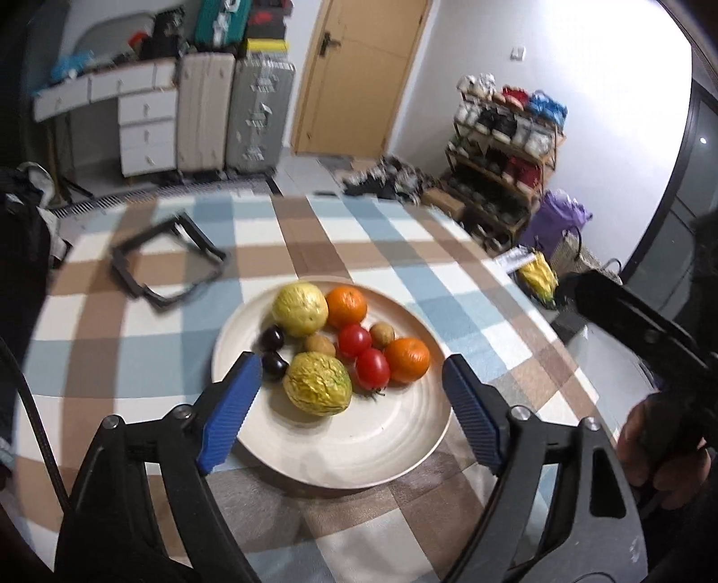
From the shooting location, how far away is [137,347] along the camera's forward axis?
21.6 cm

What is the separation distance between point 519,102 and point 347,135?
5.880 feet

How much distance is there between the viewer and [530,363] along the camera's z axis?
338mm

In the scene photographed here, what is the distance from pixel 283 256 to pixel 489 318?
1.077 feet

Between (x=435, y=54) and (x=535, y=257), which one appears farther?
(x=435, y=54)

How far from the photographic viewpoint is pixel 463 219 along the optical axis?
1.791 meters

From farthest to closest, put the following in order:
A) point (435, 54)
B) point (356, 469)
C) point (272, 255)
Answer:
point (435, 54), point (272, 255), point (356, 469)

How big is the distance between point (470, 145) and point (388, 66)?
1386mm

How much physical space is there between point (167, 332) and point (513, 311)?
1.690 feet

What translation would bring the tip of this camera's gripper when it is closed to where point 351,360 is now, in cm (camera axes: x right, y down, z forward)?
(0.0, 4.5, 14.2)

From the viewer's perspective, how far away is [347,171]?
227.5cm

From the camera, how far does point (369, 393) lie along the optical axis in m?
0.253

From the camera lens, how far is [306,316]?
0.819 feet

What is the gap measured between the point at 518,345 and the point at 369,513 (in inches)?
12.81

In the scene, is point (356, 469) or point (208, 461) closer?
point (208, 461)

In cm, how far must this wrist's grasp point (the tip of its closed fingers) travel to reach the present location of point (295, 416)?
13.1

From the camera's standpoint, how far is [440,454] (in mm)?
217

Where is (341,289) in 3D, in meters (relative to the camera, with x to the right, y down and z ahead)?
(-0.011, 0.008, 0.296)

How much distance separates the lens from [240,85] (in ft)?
4.009

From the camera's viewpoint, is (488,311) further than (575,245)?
No

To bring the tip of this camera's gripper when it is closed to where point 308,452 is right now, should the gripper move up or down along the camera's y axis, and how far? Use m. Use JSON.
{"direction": "down", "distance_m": 0.106}

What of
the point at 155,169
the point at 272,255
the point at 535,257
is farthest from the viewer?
the point at 155,169

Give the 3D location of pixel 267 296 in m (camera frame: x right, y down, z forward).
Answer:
(-0.090, 0.015, 0.284)

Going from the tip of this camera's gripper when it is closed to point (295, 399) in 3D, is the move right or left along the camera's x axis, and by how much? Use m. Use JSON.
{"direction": "left", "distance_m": 0.044}

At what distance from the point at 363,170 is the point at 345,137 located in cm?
53.2

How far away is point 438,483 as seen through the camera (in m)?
0.193

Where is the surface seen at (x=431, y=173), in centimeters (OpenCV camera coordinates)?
(77.5, -105.2, 246.3)
